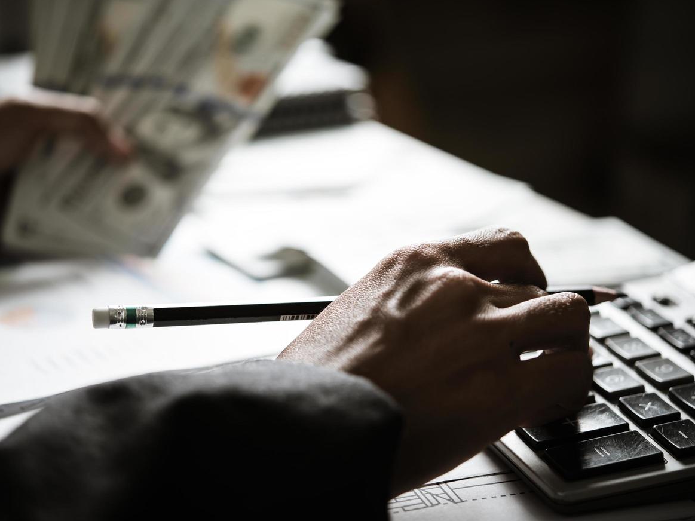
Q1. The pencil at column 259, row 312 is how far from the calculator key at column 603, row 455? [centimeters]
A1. About 11.9 cm

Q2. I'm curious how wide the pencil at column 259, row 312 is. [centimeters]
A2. About 0.6 cm

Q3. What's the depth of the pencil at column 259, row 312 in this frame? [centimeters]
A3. About 39.7 cm

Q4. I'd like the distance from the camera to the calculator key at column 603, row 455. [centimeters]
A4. About 35.4 cm

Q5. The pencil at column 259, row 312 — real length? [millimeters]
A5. About 175 mm

